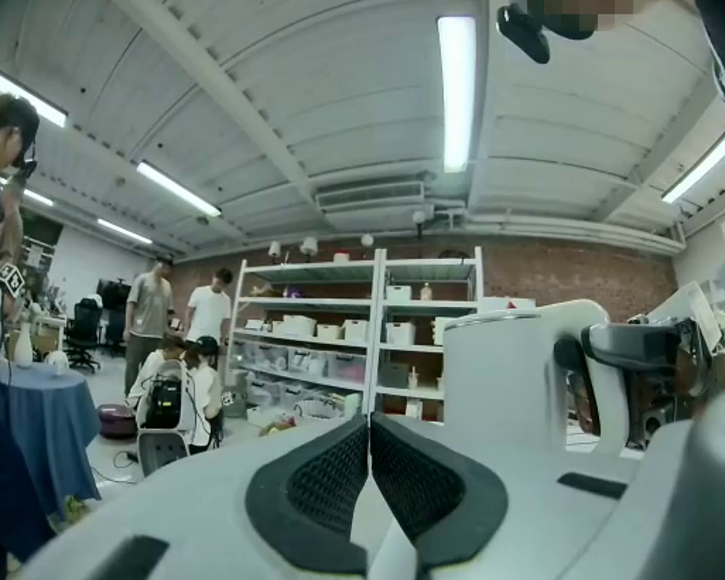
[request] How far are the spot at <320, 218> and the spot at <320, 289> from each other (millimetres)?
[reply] approx. 1170 mm
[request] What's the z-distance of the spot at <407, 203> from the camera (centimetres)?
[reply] approx. 234.0 cm
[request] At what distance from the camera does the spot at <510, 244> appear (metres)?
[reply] approx. 2.449 m
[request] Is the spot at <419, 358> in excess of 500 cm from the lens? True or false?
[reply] false
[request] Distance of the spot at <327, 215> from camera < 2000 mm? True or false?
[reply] false
